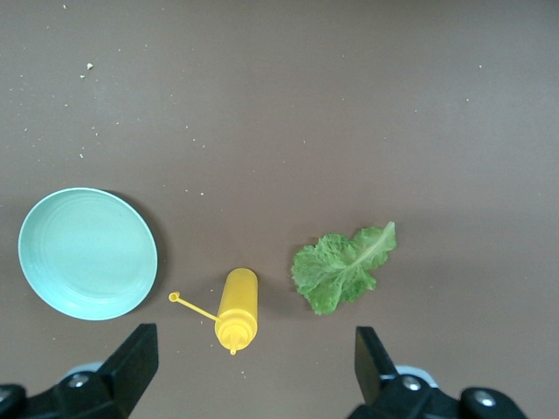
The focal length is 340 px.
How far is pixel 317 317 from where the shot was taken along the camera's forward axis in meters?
0.53

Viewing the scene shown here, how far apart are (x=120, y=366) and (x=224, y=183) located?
38.3 centimetres

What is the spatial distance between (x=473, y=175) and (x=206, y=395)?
1.770 ft

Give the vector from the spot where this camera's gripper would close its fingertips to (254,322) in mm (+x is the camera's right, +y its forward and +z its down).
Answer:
(-20, 217, 66)

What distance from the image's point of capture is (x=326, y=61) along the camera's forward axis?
455 mm

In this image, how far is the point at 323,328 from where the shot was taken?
0.53 m

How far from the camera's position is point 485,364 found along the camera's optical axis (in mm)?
540

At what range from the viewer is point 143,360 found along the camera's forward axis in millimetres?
134

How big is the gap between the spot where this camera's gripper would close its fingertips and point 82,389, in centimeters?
8.0

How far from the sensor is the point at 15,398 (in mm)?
97

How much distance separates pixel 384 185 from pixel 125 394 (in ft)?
1.42

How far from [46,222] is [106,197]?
10.0cm

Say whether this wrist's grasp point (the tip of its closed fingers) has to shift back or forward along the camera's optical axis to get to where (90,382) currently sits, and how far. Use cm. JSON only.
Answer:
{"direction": "back", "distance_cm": 5.8}

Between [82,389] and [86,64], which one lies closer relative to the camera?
[82,389]

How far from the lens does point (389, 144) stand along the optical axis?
18.72 inches

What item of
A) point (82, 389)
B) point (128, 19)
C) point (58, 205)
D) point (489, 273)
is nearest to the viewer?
point (82, 389)

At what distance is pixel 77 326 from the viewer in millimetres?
529

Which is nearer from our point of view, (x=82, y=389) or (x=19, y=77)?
(x=82, y=389)

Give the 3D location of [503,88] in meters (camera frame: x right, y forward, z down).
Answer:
(0.306, 0.461, -0.169)

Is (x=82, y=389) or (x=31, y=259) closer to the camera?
(x=82, y=389)

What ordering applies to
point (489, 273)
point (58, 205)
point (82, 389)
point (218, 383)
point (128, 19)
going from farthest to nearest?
point (218, 383) → point (489, 273) → point (58, 205) → point (128, 19) → point (82, 389)

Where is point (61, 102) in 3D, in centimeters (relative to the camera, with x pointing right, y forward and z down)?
(-30.6, 46.5, -15.1)

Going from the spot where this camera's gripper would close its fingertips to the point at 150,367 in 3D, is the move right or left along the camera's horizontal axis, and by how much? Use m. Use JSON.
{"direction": "left", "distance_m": 0.045}

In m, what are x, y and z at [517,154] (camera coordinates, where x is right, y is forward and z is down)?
(0.336, 0.477, -0.081)

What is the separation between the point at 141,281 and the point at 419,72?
1.632 ft

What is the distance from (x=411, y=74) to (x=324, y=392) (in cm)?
50.4

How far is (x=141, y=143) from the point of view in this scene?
0.48 metres
